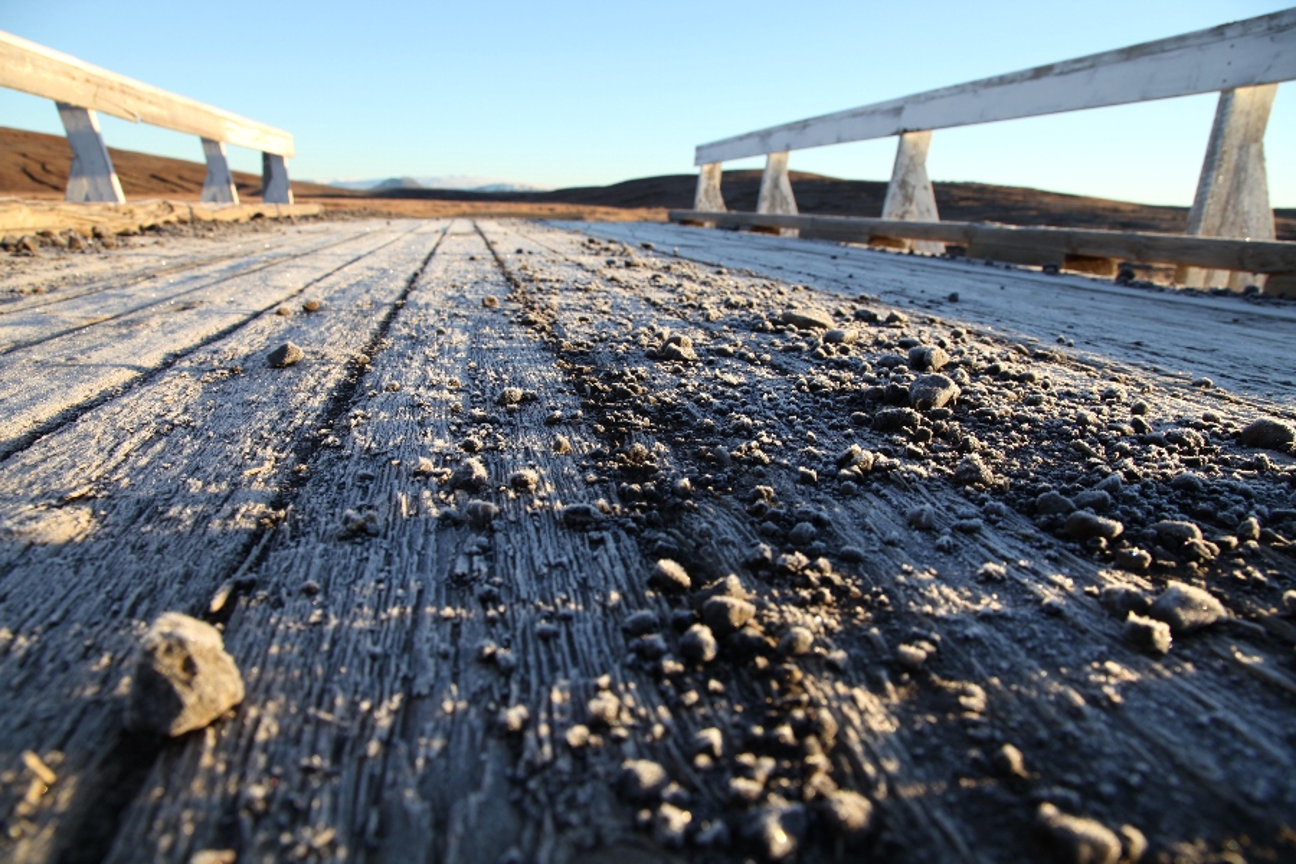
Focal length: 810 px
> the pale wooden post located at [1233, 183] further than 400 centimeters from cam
No
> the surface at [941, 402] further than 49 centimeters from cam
Yes
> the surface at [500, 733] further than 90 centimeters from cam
No
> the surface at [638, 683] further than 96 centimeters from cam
No
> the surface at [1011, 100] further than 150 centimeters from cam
Yes
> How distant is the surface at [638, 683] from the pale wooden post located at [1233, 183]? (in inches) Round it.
79
